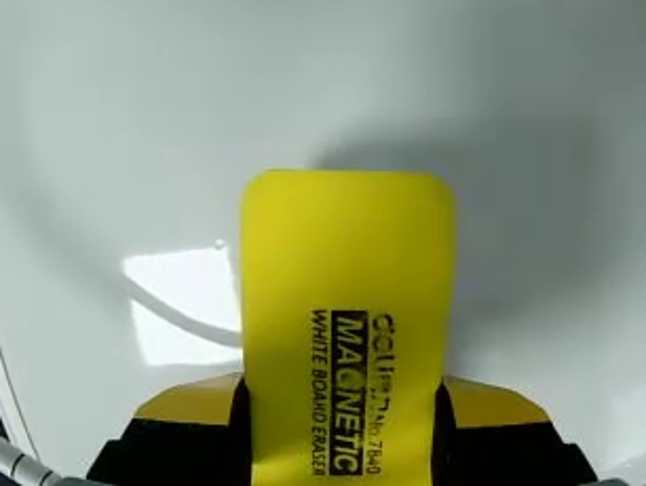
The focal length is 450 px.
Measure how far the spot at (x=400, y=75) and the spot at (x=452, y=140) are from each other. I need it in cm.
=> Around 3.0 cm.
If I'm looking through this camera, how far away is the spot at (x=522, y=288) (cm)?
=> Around 15.4 cm.
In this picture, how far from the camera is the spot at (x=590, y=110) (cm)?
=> Around 14.5 cm.
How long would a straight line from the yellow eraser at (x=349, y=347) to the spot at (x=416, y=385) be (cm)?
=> Around 1.8 cm.
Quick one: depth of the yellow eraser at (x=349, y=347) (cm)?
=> Around 9.6 cm.
